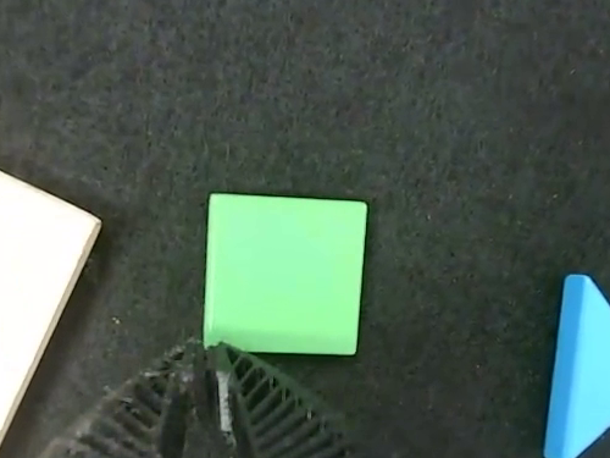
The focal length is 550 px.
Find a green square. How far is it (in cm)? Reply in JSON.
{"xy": [288, 274], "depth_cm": 12.8}
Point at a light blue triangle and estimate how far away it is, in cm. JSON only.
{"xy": [583, 369], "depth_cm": 13.6}
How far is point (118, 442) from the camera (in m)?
0.10
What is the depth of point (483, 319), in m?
0.14
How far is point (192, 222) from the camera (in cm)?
13.2
